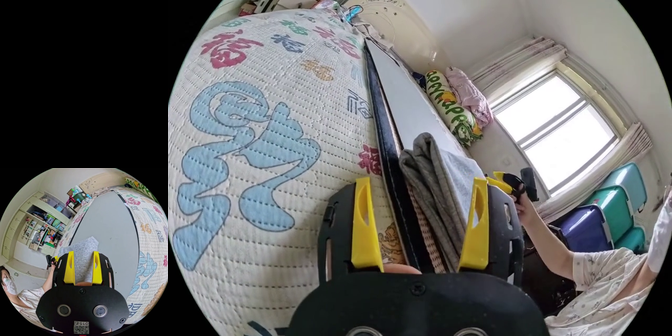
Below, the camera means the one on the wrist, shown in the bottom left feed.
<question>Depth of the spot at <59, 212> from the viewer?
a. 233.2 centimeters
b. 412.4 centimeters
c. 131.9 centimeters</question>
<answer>a</answer>
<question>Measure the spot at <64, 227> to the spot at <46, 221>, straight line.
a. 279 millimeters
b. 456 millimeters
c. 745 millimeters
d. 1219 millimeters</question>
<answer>d</answer>
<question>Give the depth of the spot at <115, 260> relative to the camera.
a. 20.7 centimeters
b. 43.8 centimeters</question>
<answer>a</answer>
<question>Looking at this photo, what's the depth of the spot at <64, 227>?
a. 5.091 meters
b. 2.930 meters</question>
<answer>b</answer>
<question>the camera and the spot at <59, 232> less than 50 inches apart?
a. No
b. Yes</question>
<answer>a</answer>
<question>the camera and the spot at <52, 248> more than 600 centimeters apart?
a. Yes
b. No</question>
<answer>b</answer>
